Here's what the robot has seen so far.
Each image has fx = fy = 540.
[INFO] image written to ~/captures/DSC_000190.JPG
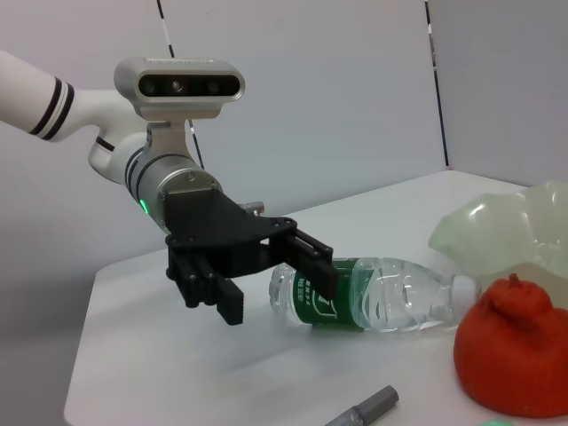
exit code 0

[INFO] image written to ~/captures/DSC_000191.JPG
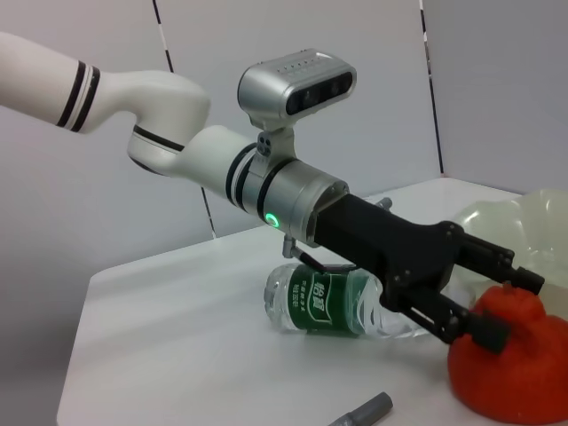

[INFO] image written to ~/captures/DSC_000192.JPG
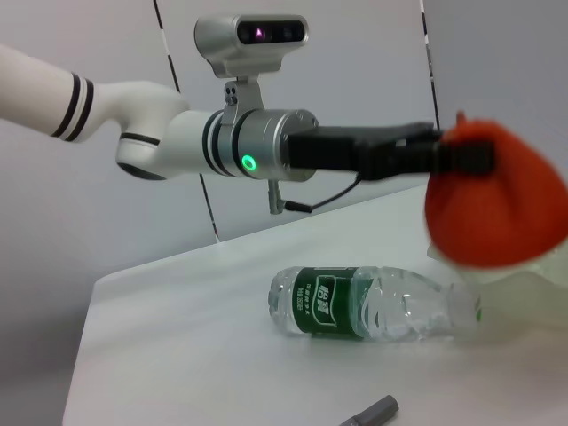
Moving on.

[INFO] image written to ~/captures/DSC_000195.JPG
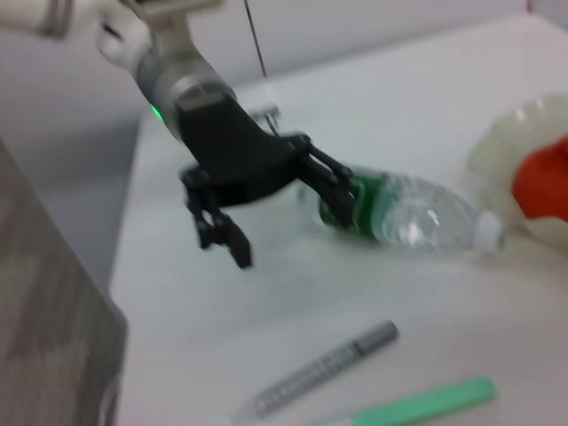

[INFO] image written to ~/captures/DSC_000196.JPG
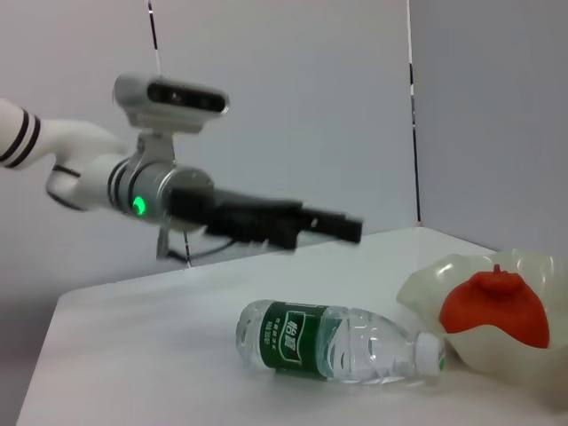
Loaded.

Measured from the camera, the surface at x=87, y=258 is 82.1 centimeters away.
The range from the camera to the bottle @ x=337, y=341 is 44.4 centimeters.
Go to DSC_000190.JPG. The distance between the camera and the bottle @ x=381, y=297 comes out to 43.8 centimeters.
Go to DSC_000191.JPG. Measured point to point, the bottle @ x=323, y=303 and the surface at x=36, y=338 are 57.3 centimeters apart.
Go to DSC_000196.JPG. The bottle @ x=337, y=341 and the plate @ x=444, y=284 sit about 16.2 centimeters from each other.
